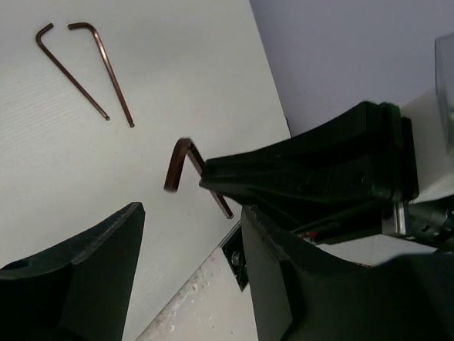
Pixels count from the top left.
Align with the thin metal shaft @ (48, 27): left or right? Easy: left.
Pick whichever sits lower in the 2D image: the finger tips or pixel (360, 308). Pixel (360, 308) is lower in the 2D image.
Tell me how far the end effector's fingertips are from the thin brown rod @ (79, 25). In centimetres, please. About 33.3 centimetres from the thin brown rod @ (79, 25).
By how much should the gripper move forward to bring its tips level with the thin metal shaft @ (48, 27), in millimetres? 267 millimetres forward.
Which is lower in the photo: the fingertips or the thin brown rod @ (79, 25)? In the photo, the fingertips appear lower than the thin brown rod @ (79, 25).
